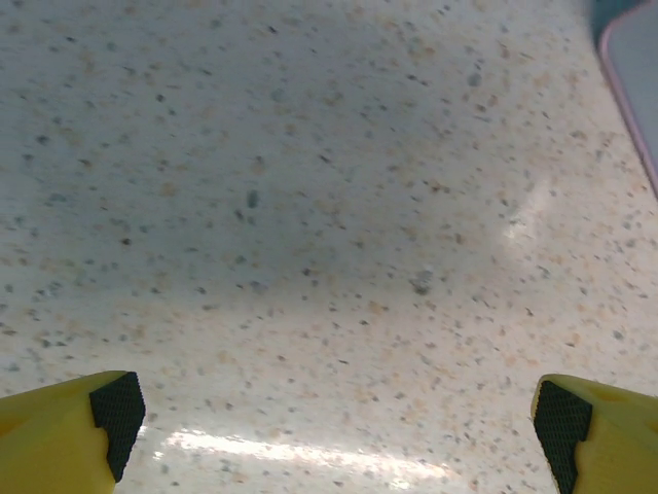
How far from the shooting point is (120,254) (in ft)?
0.408

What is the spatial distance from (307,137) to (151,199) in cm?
5.3

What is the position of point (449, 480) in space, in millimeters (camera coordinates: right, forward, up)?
(44, 146, -86)

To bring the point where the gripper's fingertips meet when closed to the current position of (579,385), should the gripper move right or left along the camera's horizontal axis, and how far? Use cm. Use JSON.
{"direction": "right", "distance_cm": 5.0}

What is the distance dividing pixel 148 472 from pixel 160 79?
12.6 centimetres

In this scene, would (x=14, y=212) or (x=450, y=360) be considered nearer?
(x=14, y=212)

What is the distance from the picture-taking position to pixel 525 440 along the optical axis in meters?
0.149

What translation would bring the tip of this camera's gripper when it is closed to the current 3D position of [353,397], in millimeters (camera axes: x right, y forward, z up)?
(7, 45, -18)

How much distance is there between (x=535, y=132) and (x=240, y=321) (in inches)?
4.77

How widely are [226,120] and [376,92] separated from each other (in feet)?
0.163

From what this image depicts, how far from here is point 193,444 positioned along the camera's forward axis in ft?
0.432

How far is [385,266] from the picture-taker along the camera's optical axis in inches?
5.37

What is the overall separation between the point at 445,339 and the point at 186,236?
0.311 ft

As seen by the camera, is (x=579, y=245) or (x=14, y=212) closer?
(x=14, y=212)

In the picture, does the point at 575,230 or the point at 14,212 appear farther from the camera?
the point at 575,230

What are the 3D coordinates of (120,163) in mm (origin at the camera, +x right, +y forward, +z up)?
(-64, 122, 26)

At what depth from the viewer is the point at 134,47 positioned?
121mm

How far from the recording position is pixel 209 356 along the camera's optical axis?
130 mm

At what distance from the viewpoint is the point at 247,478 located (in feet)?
0.443

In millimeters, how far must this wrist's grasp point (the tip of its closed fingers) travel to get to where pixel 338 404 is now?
49

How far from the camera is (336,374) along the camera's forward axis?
137 mm

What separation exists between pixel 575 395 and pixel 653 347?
0.108 metres

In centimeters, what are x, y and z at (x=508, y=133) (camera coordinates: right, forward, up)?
(6.3, 13.9, 3.9)

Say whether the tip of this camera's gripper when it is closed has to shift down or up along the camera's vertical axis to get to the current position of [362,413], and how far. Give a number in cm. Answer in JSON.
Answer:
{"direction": "down", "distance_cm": 2.4}

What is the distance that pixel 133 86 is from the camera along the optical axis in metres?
0.121
